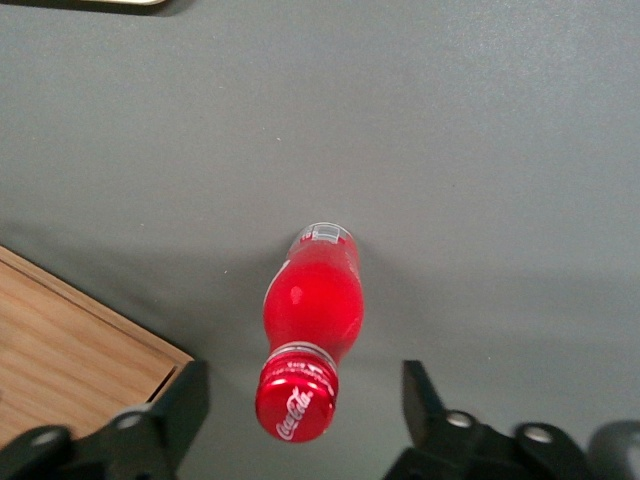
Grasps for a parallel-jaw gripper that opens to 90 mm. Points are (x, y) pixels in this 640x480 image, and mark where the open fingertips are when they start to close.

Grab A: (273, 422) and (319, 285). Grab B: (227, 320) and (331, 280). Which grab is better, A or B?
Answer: A

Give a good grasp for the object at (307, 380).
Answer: [[241, 350], [364, 369]]

